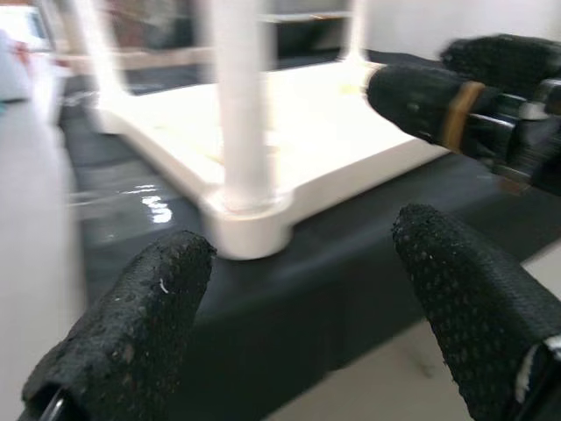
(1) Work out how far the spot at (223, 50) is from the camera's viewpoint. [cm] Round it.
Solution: 19 centimeters
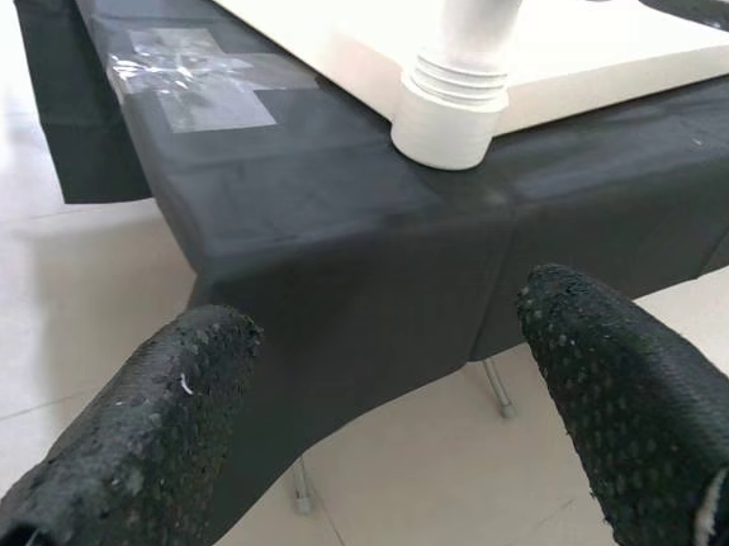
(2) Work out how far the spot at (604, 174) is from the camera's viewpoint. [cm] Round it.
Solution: 31 centimeters
